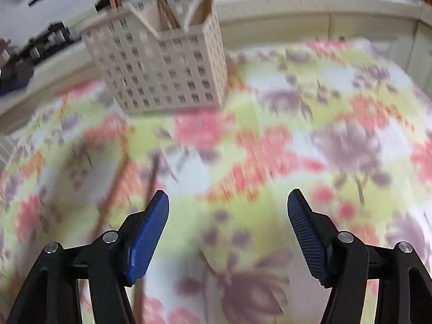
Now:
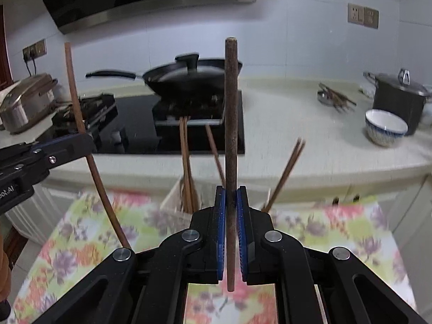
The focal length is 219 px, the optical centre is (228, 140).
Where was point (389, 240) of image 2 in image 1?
[397, 70]
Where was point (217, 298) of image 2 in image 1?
[173, 153]
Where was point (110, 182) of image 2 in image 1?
[53, 77]
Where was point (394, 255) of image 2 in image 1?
[411, 84]
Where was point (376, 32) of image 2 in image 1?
out of view
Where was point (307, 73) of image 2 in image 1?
out of view
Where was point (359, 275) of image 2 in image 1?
on the gripper
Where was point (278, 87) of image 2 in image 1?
out of view
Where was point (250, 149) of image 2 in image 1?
out of view
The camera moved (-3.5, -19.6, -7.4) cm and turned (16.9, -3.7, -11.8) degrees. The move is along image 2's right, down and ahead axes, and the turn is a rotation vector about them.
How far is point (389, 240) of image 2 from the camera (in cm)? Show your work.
Match in image 1: (397, 70)
Lens distortion: too large to triangulate
Depth ≈ 34.4 cm
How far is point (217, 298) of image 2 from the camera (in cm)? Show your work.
Match in image 1: (173, 153)
Lens distortion: too large to triangulate
Depth ≈ 29.8 cm
